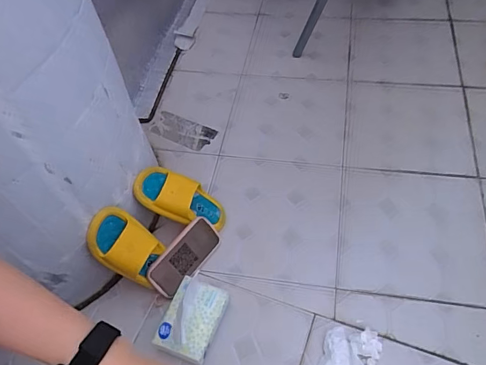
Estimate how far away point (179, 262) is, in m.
0.796
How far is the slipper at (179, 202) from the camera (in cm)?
82.1
